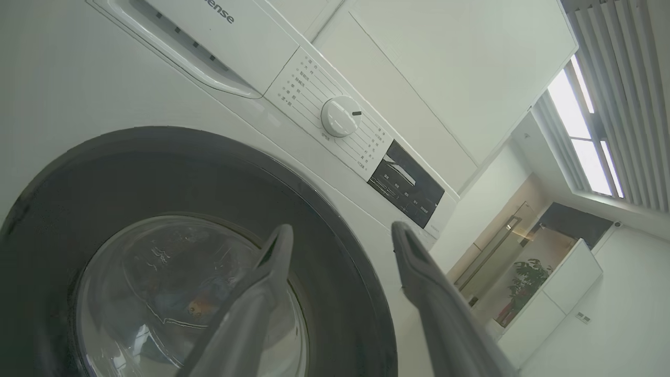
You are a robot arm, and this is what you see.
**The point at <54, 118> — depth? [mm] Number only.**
251

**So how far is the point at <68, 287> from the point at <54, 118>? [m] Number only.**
0.196

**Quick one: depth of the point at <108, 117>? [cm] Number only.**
26.6

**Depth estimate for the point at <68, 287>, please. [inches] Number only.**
11.3

